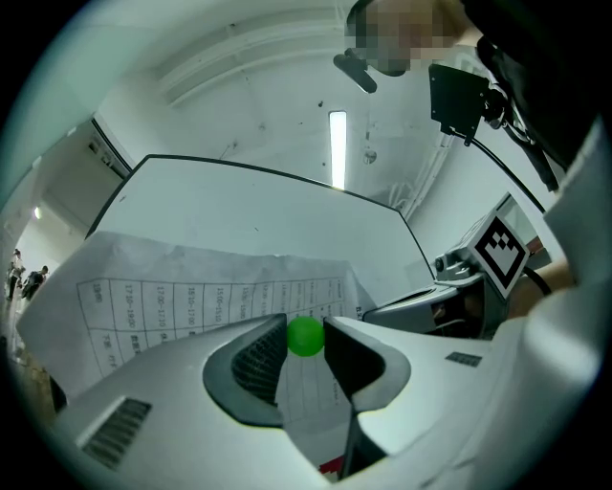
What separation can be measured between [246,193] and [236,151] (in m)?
2.24

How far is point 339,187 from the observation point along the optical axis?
1971mm

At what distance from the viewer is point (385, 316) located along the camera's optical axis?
12.4 cm

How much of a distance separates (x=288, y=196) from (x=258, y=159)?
86.40 inches

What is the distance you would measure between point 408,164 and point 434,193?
0.76m

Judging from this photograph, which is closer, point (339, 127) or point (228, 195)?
point (228, 195)

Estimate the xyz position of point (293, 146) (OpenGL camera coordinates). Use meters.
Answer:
(-0.194, 1.537, -2.019)

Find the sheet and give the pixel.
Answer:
[173,298]

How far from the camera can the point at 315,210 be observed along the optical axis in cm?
42.9

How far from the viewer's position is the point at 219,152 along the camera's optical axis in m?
1.86

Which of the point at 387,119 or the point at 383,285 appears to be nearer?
the point at 383,285

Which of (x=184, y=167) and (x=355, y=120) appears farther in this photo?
(x=355, y=120)

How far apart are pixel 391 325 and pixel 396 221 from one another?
67.5 centimetres

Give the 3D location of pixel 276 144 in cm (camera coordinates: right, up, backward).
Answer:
(-43.4, 152.7, -191.8)

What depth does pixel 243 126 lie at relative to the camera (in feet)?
5.27

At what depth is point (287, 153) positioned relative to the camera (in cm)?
212.3

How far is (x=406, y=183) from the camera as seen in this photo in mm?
2291

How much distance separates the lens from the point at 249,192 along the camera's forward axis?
0.36 m

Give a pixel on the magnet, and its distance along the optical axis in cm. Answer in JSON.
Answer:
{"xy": [306, 338], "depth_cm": 10.3}
